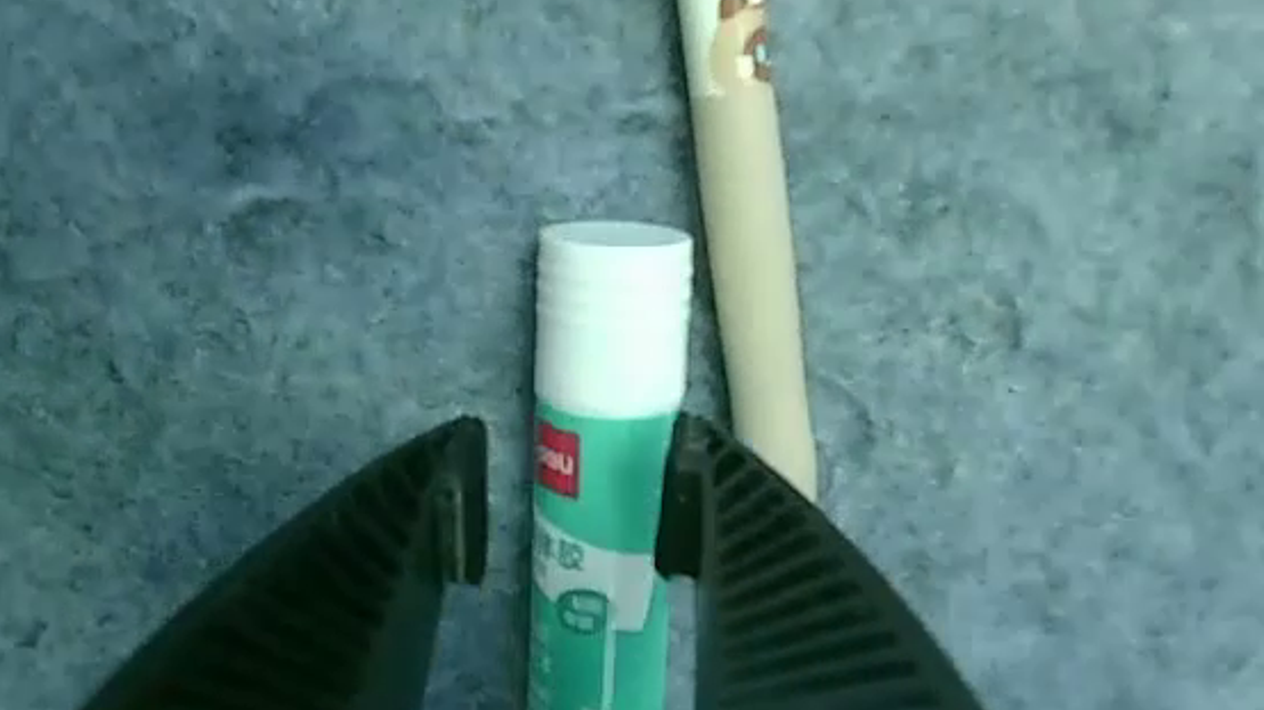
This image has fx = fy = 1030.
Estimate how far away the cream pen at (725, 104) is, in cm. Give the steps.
Real span ≈ 1.0 cm
Edges: (693, 109), (774, 99)
Apparent span = √((774 - 693)² + (109 - 99)²) = 82 px
Depth = focal length · real span / apparent span = 1030 · 1.0 / 82 = 12.6 cm
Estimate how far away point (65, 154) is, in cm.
14.3
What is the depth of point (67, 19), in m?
0.140
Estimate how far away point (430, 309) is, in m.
0.146
